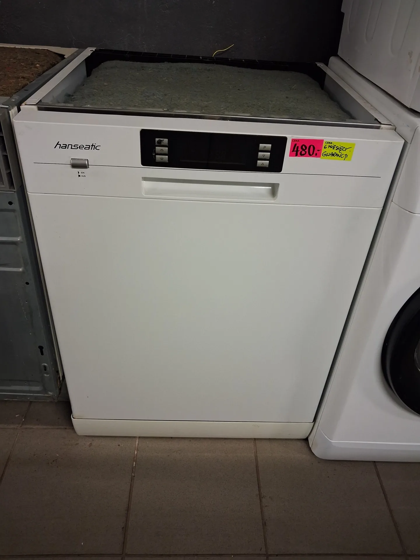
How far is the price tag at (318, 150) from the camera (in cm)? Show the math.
Edges: (290, 147), (353, 151)
Real span ≈ 10.0 cm
Apparent span = √((353 - 290)² + (151 - 147)²) = 63 px
Focal length ≈ 440 px
Distance = focal length · real span / apparent span = 440 · 10.0 / 63 = 69.8 cm
